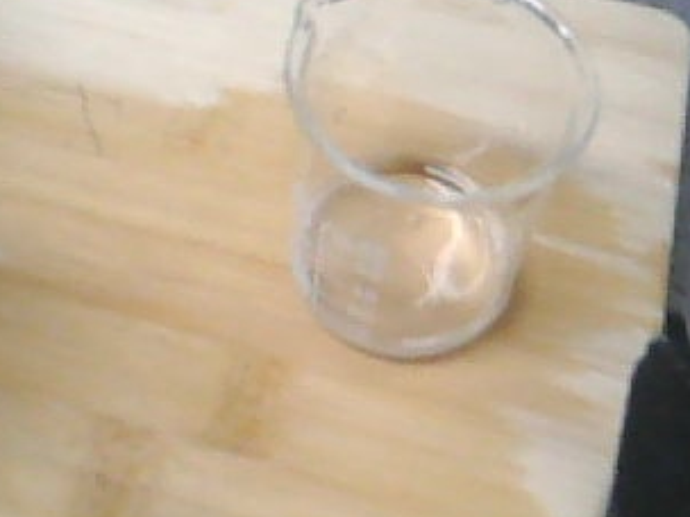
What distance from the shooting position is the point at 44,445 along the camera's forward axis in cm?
19.9

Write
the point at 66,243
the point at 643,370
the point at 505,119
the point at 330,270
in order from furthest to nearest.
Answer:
the point at 505,119, the point at 66,243, the point at 330,270, the point at 643,370

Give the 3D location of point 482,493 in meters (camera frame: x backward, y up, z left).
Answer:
(-0.202, -0.040, -0.024)

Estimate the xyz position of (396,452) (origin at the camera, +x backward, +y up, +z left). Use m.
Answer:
(-0.204, -0.034, -0.009)

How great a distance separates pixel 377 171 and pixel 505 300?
0.132ft

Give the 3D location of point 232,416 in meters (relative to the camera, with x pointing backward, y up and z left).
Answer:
(-0.205, -0.028, 0.020)

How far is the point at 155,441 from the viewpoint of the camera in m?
0.201

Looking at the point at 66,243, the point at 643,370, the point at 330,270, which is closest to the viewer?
the point at 643,370

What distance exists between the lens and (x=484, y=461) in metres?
0.205

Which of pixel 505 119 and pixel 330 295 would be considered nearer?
pixel 330 295

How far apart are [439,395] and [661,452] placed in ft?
0.323

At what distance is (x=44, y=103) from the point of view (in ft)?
0.778

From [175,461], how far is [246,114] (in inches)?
3.10

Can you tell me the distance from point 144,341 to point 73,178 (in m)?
0.041

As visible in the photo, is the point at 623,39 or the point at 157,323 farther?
the point at 623,39

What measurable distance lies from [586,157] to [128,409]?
11.0cm

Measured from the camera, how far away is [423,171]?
23.6 cm

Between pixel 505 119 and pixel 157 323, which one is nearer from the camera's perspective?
pixel 157 323

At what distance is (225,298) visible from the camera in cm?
21.7

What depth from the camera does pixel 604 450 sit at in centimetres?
20.8

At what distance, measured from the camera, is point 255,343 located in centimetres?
21.2

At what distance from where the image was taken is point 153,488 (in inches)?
7.75
